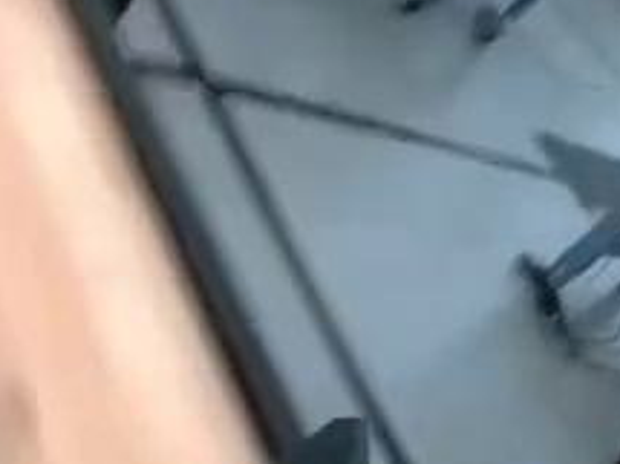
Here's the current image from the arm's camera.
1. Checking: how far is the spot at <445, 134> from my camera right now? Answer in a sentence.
The spot at <445, 134> is at a depth of 122.6 in.
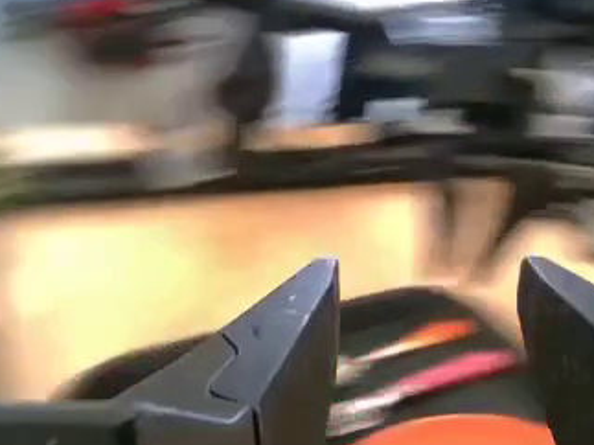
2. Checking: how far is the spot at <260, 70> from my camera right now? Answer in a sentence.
The spot at <260, 70> is at a depth of 24.3 in.
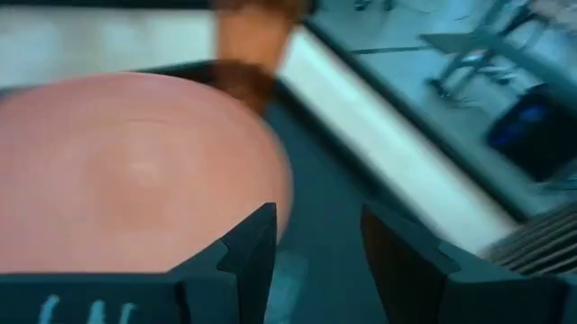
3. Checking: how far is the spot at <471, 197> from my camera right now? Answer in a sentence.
The spot at <471, 197> is at a depth of 13.7 in.
